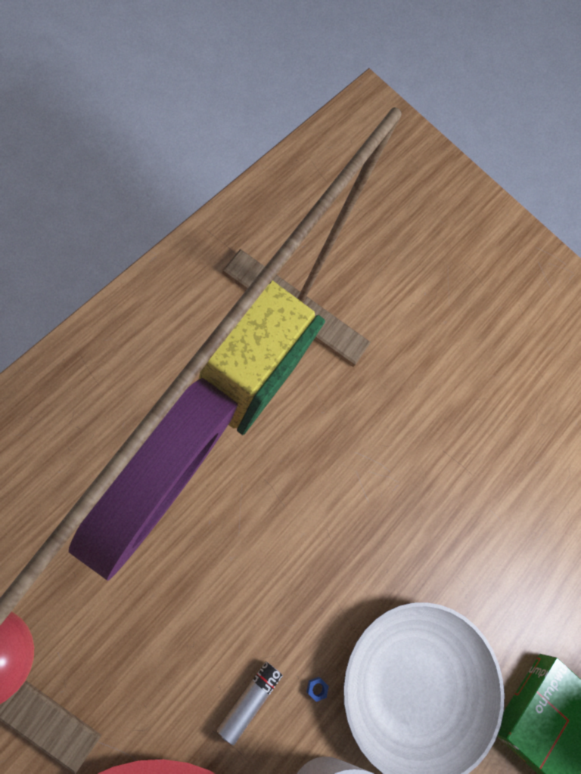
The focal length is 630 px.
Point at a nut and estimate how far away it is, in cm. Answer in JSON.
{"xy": [323, 692], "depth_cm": 53.8}
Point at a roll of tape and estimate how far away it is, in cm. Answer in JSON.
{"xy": [152, 479], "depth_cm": 28.9}
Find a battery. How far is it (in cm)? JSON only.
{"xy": [249, 703], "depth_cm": 51.4}
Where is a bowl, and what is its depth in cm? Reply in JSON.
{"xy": [424, 691], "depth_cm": 55.6}
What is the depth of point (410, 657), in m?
0.562
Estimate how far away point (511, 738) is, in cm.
53.6
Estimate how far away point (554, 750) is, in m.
0.540
